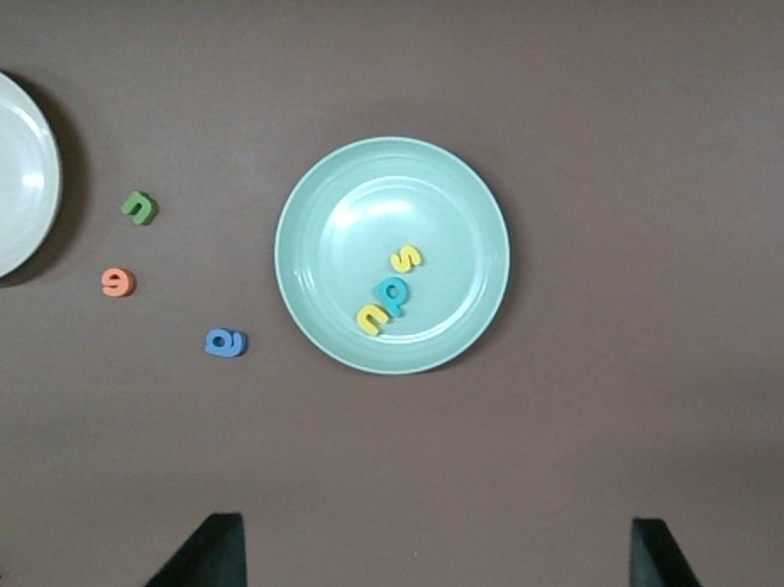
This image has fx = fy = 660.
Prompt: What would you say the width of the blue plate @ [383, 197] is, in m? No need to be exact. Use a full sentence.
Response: The breadth of the blue plate @ [383, 197] is about 0.20 m.

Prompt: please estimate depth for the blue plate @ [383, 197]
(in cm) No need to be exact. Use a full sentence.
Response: In camera coordinates, the blue plate @ [383, 197] has a depth of 57 cm.

